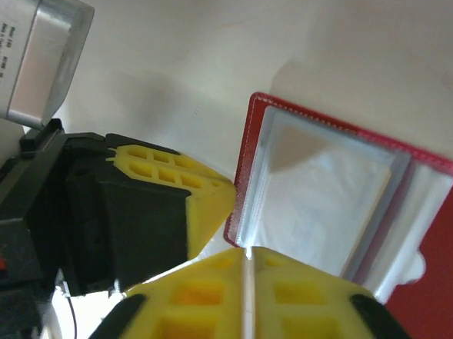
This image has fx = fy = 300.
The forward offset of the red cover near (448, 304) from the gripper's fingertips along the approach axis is 1.7 centimeters.
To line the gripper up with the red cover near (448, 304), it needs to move 8.5 centimeters to the right.
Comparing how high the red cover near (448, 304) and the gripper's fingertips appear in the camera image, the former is lower.
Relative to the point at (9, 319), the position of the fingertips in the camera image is higher.
